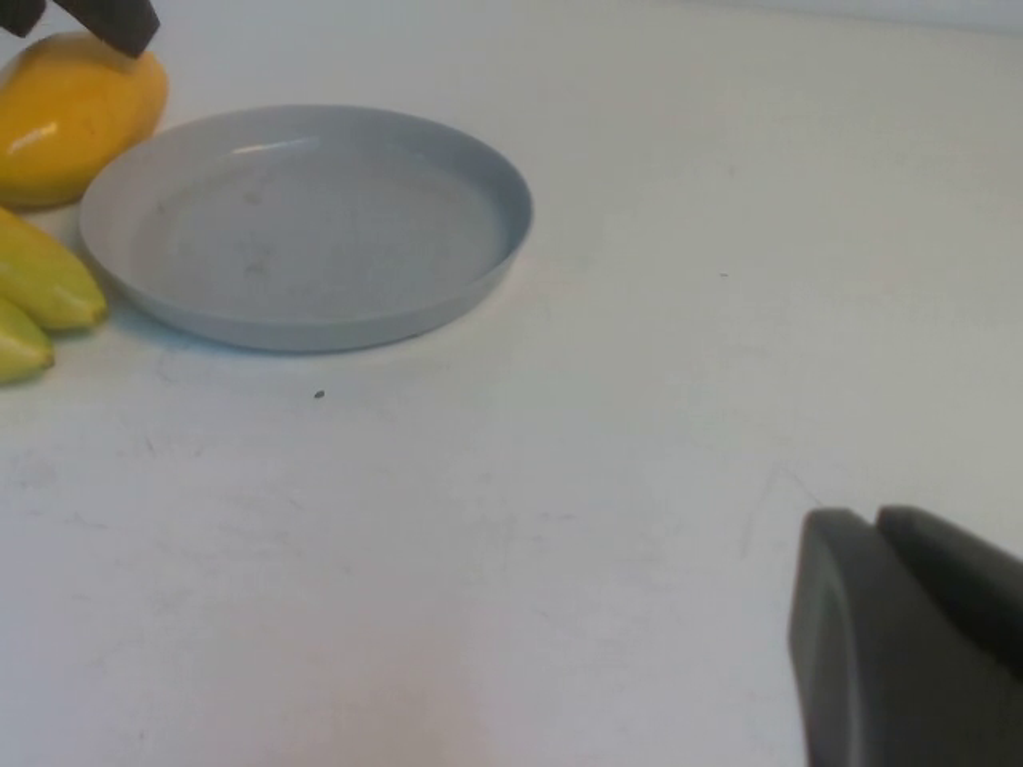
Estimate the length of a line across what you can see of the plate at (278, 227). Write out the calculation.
Actual size ≈ 19.5 cm
Opposite edges: (82, 228), (528, 228)
Size in the image = 528 - 82 = 446 px
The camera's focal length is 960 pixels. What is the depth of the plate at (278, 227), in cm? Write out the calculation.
Distance = focal length * actual size / size in the image = 960 * 19.5 / 446 = 42.0 cm
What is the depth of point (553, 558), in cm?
31.6
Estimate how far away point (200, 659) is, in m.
0.28
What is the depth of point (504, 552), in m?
0.32
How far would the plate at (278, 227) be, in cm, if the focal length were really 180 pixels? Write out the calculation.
Distance = focal length * actual size / size in the image = 180 * 19.5 / 446 = 7.9 cm
